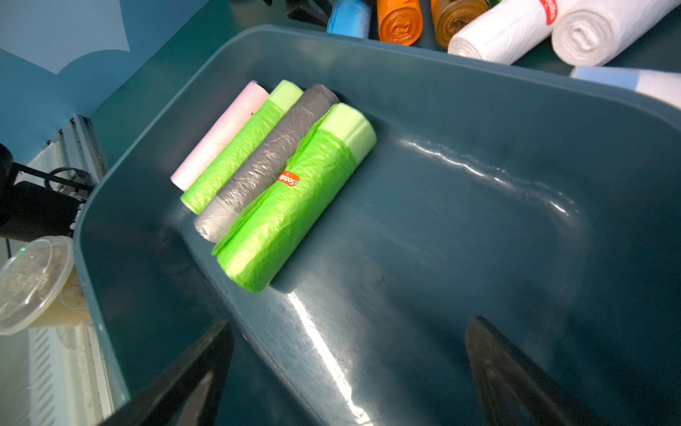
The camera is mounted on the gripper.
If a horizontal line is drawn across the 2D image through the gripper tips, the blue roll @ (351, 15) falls above it.
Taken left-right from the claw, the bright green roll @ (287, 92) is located 59 mm to the left.
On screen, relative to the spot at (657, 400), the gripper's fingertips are higher.
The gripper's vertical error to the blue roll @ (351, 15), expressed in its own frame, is 141 mm up.
